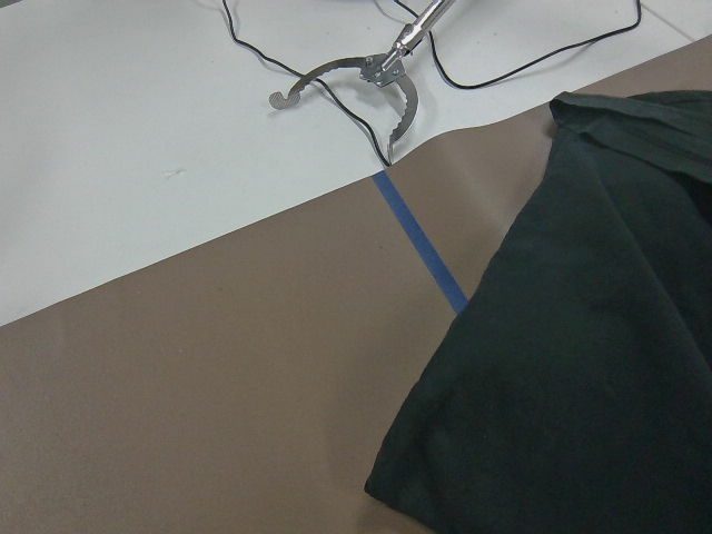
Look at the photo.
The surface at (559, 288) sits 28 cm from the camera.
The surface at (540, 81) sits 55 cm from the camera.
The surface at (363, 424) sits 28 cm from the camera.
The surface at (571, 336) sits 27 cm from the camera.
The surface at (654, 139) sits 33 cm from the camera.
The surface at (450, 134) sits 37 cm from the camera.
